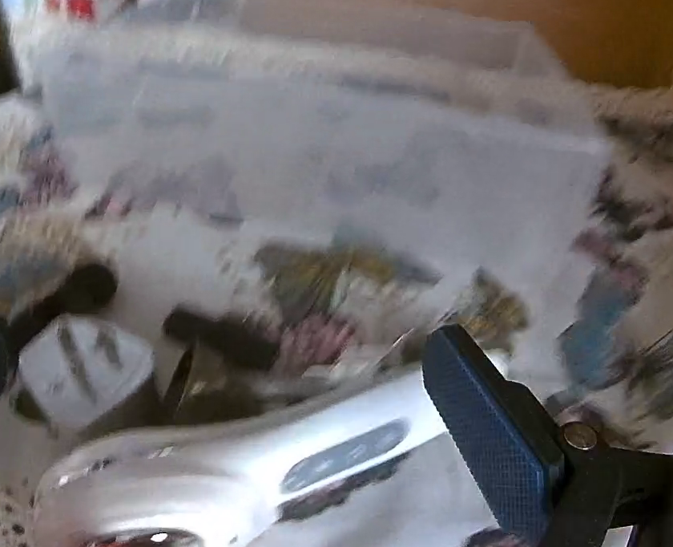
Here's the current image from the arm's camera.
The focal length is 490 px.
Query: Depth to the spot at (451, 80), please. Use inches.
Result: 14.4 inches.
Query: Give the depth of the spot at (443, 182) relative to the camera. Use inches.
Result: 9.2 inches.
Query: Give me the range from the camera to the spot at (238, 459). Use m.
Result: 0.114 metres.
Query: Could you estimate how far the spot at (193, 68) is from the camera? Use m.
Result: 0.340 metres.
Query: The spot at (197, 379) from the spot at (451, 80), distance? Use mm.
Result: 320 millimetres.
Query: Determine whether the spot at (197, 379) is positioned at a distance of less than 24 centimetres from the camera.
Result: Yes.
